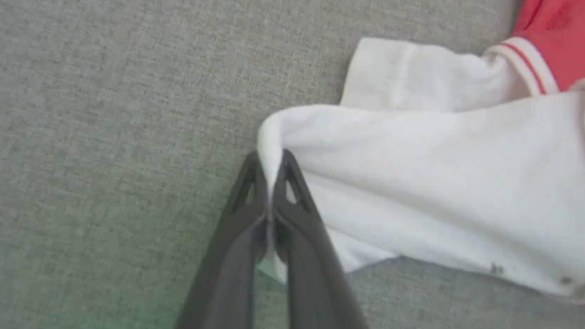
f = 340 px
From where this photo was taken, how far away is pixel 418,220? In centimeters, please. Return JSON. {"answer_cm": 11.1}
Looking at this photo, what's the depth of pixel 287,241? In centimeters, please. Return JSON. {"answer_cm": 7.7}
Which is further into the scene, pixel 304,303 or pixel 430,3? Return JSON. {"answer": "pixel 430,3"}
